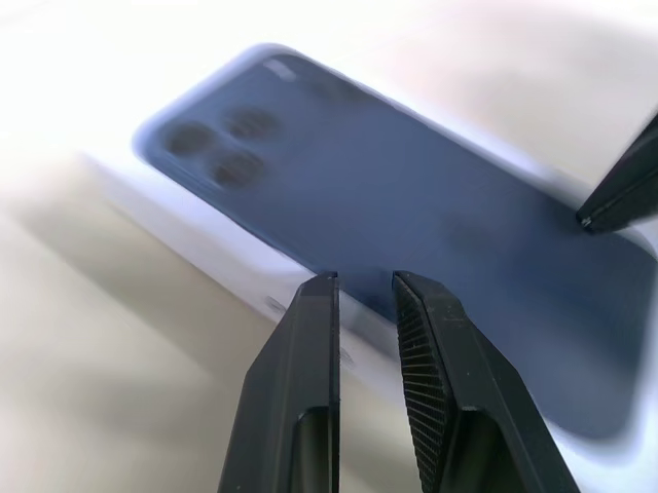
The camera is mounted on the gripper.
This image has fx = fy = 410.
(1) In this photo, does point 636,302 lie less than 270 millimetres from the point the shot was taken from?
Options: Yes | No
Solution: Yes
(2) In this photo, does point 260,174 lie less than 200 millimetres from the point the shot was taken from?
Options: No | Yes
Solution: Yes
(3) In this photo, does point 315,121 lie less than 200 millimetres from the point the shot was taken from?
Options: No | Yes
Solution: Yes
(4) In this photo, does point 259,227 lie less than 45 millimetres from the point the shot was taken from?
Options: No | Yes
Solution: No
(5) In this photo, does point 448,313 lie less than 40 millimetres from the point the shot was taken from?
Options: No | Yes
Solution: No
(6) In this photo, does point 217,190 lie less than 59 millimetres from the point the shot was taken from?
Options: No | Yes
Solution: No
